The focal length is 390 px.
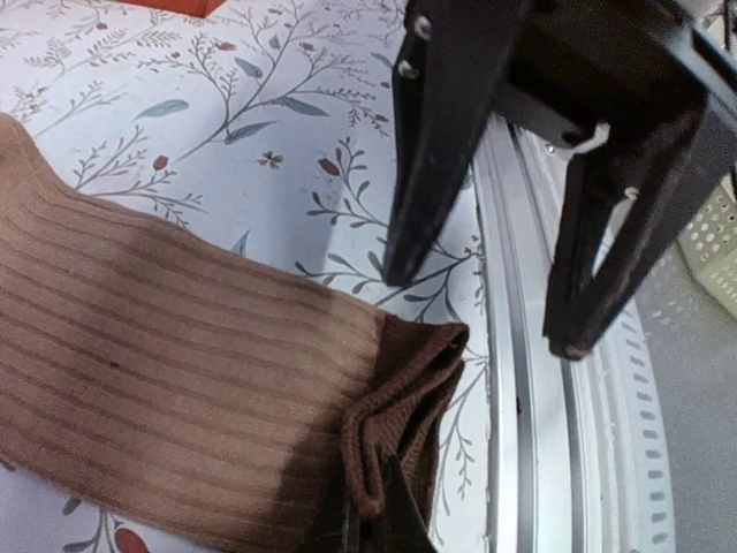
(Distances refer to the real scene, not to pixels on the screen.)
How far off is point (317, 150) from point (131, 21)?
6.03 inches

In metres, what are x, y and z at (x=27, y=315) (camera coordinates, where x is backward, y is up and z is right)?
(-0.077, -0.012, -0.089)

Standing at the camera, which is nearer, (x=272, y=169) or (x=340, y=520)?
(x=340, y=520)

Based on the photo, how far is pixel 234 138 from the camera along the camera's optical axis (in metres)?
0.151

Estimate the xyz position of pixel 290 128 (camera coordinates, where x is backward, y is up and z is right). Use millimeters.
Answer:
(-169, 65, -34)

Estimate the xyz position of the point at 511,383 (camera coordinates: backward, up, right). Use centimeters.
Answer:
(-14.0, -4.3, 5.7)

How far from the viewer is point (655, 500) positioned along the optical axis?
0.133m

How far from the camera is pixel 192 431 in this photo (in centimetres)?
8.3

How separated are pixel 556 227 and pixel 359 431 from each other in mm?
184

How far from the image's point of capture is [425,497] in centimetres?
9.6

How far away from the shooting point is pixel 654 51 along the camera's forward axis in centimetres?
6.7

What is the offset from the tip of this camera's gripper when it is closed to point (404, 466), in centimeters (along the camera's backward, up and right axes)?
(-0.2, 0.0, 1.0)

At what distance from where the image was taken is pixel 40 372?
0.072 m

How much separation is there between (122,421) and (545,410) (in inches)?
5.70

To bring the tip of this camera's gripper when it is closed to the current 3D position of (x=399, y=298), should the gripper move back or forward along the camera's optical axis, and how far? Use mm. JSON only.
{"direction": "forward", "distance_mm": 46}

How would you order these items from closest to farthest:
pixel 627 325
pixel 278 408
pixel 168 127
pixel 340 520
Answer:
1. pixel 340 520
2. pixel 278 408
3. pixel 168 127
4. pixel 627 325

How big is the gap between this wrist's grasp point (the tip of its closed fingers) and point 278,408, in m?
0.028

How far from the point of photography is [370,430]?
92mm

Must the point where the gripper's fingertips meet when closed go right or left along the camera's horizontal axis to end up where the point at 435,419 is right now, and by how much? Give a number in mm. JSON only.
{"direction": "right", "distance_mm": 20}

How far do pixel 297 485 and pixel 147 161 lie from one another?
0.121 metres

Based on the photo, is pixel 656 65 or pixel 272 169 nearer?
pixel 656 65

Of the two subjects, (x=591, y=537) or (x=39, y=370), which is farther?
(x=591, y=537)

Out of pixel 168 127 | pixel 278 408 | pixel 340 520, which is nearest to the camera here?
pixel 340 520

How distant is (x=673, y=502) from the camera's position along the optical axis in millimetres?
136

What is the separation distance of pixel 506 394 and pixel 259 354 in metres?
0.092

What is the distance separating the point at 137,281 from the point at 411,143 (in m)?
0.085

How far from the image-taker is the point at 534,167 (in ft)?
0.823
